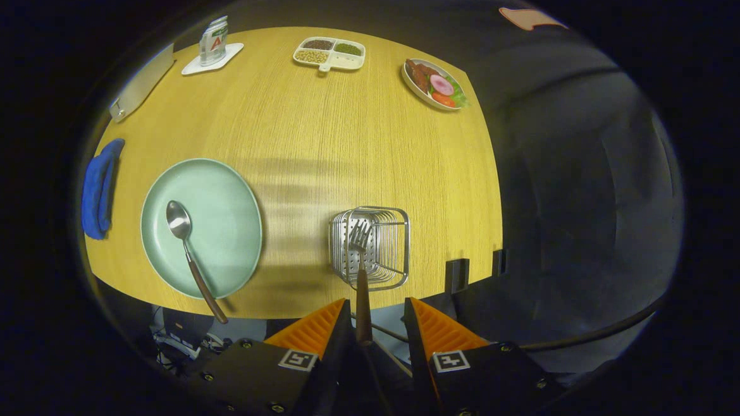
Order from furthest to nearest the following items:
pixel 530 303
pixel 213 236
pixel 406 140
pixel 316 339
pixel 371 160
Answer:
pixel 530 303
pixel 406 140
pixel 371 160
pixel 213 236
pixel 316 339

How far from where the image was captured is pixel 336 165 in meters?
0.319

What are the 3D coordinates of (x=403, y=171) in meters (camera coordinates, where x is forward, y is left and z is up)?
(0.370, -0.060, 0.078)

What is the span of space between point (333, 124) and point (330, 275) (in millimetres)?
281

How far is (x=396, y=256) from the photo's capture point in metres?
0.333

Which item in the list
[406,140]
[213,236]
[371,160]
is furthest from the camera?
[406,140]

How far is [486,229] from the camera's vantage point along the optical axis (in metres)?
0.456

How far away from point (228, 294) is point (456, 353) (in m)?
0.265

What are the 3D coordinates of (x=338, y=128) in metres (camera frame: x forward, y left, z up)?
(0.331, 0.056, 0.157)

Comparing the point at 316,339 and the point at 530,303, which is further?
the point at 530,303

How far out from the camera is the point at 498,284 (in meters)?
0.555

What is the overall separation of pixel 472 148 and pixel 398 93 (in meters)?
0.247

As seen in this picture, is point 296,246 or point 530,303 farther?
point 530,303

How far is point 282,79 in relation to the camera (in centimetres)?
30.1

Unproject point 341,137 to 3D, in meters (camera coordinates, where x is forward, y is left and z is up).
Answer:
(0.331, 0.050, 0.137)

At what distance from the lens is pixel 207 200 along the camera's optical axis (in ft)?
0.734

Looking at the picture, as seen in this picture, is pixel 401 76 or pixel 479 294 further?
pixel 479 294

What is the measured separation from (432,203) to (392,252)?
13.7 cm

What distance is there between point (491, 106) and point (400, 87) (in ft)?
1.382

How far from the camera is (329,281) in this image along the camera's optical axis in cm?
28.4

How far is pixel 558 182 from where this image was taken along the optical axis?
406mm

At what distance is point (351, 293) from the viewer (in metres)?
0.293

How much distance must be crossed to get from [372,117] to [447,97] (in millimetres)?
249
